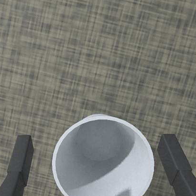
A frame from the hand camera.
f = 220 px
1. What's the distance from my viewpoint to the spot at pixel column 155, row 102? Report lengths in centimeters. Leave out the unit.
27.2
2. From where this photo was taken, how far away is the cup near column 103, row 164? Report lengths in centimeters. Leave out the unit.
26.5
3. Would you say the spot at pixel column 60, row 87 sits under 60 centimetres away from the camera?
Yes.
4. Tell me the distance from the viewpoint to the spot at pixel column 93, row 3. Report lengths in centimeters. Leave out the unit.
25.7
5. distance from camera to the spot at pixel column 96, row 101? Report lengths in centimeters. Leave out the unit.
26.9
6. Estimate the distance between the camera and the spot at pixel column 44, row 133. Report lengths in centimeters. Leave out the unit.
27.1
